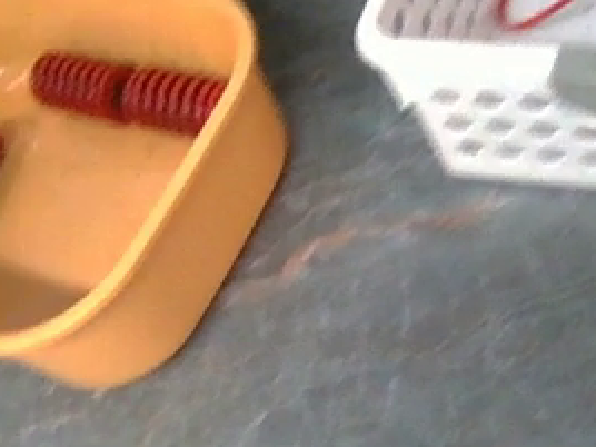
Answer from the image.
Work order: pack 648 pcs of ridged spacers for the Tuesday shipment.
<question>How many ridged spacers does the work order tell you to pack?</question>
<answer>648 pcs</answer>
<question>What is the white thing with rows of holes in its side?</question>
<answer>It is a white plastic basket.</answer>
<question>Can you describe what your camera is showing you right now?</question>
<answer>I see an orange-yellow plastic container with dark red ridged pieces inside and part of a white perforated basket, both on a grey marbled surface.</answer>
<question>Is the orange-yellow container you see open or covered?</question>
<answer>Open at the top</answer>
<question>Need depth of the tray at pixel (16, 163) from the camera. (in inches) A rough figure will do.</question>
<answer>17 in.</answer>
